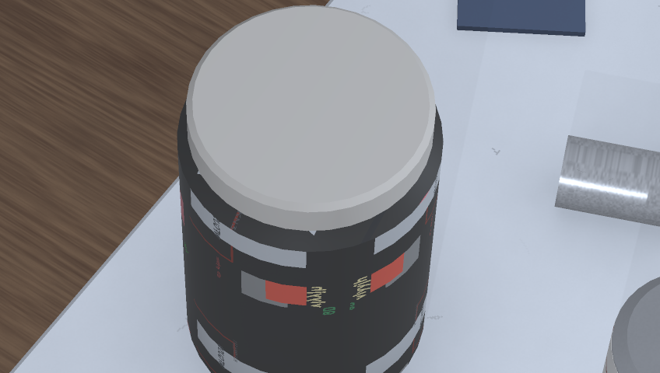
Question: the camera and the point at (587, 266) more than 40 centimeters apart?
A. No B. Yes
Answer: B

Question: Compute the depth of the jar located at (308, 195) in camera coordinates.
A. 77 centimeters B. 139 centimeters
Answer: A

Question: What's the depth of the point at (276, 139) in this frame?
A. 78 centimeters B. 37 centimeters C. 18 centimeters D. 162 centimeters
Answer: A

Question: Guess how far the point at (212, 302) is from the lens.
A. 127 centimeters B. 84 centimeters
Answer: B

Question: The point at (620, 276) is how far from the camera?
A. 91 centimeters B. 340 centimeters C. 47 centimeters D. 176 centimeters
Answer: A

